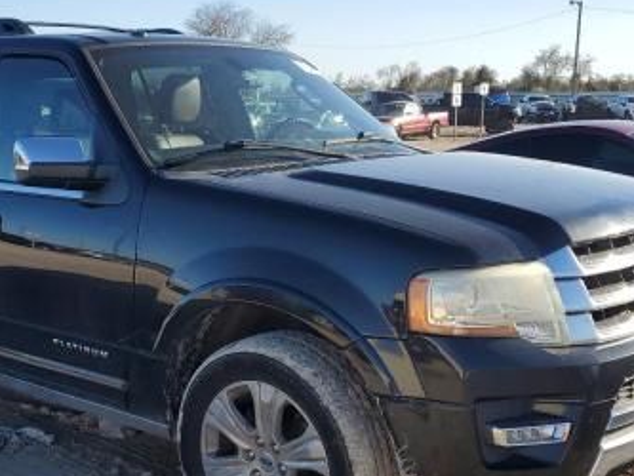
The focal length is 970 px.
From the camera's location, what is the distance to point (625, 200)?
359 cm

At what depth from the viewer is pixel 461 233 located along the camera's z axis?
311cm

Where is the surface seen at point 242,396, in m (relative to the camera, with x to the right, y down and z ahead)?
(-0.26, 0.57, 3.41)

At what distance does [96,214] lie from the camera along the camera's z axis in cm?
381

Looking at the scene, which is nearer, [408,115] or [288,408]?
[288,408]

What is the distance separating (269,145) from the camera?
4.19 metres

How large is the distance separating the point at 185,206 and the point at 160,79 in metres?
0.86

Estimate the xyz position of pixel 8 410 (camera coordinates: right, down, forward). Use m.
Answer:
(-1.70, 0.95, 5.18)

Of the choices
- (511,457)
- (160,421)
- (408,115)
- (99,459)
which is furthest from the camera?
(408,115)

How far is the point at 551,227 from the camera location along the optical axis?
10.4 feet

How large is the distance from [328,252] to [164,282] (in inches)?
28.5

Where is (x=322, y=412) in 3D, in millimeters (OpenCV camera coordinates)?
(18, 566, 3128)

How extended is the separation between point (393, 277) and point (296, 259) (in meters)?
0.36

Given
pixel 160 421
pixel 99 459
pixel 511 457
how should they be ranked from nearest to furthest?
pixel 511 457, pixel 160 421, pixel 99 459

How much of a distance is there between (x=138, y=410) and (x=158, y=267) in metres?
0.62

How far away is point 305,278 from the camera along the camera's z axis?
320 cm

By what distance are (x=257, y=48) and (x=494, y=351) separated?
2.48 meters

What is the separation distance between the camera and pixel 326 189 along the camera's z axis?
3533mm

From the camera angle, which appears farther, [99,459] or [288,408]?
[99,459]

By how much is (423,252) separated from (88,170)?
1430mm

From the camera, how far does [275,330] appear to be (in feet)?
11.3

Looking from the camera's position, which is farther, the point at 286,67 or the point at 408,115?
the point at 408,115

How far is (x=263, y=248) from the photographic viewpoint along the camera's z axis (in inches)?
131
